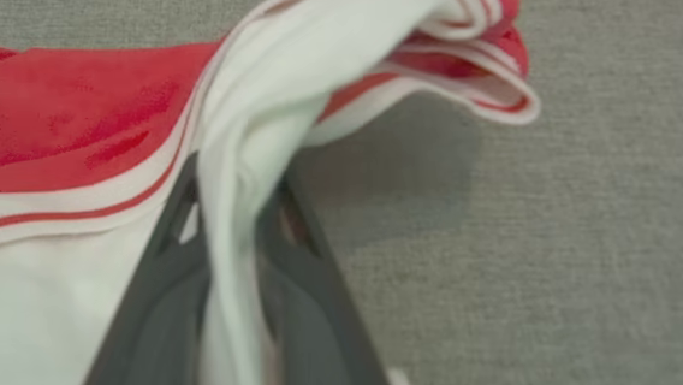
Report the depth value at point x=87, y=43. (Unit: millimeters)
185 millimeters from the camera.

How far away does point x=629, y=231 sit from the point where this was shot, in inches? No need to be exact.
Its depth is about 7 inches.

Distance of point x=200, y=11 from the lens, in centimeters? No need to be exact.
Around 20 centimeters.

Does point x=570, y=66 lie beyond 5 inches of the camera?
Yep.

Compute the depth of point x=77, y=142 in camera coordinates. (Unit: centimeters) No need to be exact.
Depth: 15 centimeters.

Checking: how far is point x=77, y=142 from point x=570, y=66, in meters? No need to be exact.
Somewhere around 0.15 meters.

